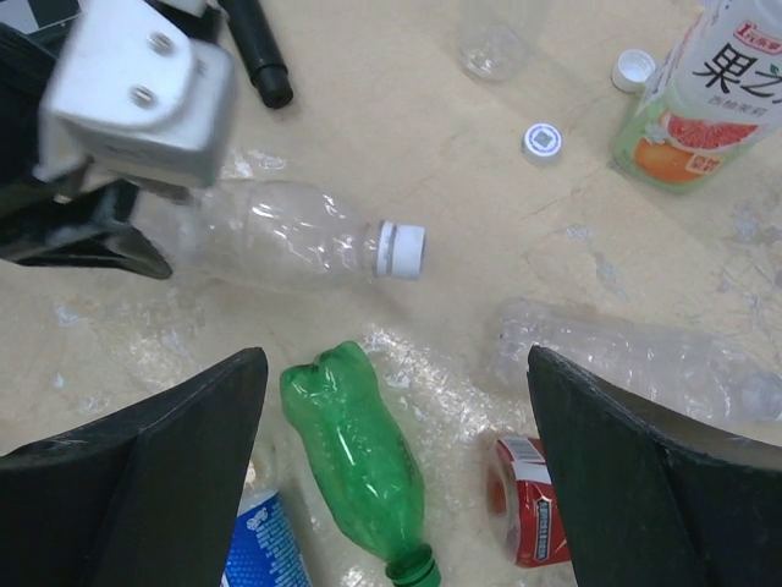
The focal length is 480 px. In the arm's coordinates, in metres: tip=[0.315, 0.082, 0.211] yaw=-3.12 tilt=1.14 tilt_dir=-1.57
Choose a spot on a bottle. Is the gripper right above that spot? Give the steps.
Bottle: pixel (368, 476)
Where the gripper would land: (389, 399)
Gap right in the image ≈ -0.012 m
Gap up in the image ≈ -0.047 m
Image right, in the arm's axes = (cos(yaw), sin(yaw)) = (cos(-3.12), sin(-3.12)) = (-1.000, -0.022)
Image up, in the arm's axes = (-sin(yaw), cos(yaw)) = (0.022, -1.000)
Move = gap right * image right + gap up * image up = -0.012 * (-1.000, -0.022) + (-0.047) * (0.022, -1.000) = (0.011, 0.047) m
Target = tip + move = (0.315, 0.082) + (0.011, 0.047) = (0.326, 0.129) m
Distance to move = sqrt(0.011^2 + 0.047^2) = 0.048 m
Lined up (within 0.02 m)? 0.048 >= 0.02, so no
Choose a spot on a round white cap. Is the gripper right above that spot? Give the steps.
Round white cap: pixel (633, 67)
Where the gripper would land: (389, 399)
Gap right in the image ≈ 0.199 m
Gap up in the image ≈ 0.266 m
Image right, in the arm's axes = (cos(yaw), sin(yaw)) = (cos(-3.12), sin(-3.12)) = (-1.000, -0.022)
Image up, in the arm's axes = (-sin(yaw), cos(yaw)) = (0.022, -1.000)
Move = gap right * image right + gap up * image up = 0.199 * (-1.000, -0.022) + 0.266 * (0.022, -1.000) = (-0.193, -0.270) m
Target = tip + move = (0.315, 0.082) + (-0.193, -0.270) = (0.122, -0.188) m
Distance to move = sqrt((-0.193)^2 + (-0.270)^2) = 0.332 m
Lined up (within 0.02 m)? 0.332 >= 0.02, so no
